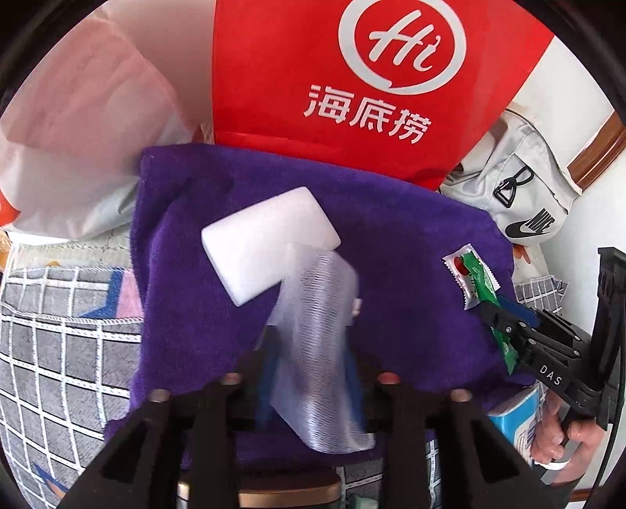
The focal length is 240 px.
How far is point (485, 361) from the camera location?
0.610 ft

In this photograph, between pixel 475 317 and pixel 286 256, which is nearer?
pixel 286 256

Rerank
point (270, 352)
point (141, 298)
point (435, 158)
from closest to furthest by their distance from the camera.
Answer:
point (270, 352) → point (141, 298) → point (435, 158)

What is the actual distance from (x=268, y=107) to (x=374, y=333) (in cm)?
18.0

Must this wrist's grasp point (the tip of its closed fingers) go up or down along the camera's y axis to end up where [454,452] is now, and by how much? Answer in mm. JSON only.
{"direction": "down", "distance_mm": 18}

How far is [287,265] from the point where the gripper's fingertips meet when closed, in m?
0.04

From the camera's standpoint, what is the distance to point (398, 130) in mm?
153

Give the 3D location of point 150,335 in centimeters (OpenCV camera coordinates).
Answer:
(-8.5, 3.4, 10.6)

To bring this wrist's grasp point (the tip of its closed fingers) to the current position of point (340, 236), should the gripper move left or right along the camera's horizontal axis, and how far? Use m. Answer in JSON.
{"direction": "right", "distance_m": 0.026}

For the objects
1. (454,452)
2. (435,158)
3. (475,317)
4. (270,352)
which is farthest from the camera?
(475,317)

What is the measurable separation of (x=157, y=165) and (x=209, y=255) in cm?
6.8

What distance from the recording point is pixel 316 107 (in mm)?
138

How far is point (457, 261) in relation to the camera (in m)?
0.22

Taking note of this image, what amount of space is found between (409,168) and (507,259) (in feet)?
0.53

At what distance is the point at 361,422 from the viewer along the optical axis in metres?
0.07

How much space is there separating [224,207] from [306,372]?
12.5 cm

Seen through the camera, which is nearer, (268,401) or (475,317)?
(268,401)

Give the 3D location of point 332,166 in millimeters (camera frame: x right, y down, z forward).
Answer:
(19, -86, 182)

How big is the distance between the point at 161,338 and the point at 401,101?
0.700 feet

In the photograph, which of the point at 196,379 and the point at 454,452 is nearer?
the point at 454,452

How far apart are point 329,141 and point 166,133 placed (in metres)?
0.12

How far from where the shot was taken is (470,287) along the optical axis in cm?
20.7

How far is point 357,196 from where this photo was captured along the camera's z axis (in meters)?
0.20

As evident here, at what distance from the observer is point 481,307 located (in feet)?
0.58

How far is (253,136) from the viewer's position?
0.16 meters

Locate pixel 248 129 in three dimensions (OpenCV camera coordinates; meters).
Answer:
(-0.046, -0.108, 0.154)

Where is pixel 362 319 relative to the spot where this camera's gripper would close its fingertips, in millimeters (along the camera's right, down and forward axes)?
(40, 0, 42)
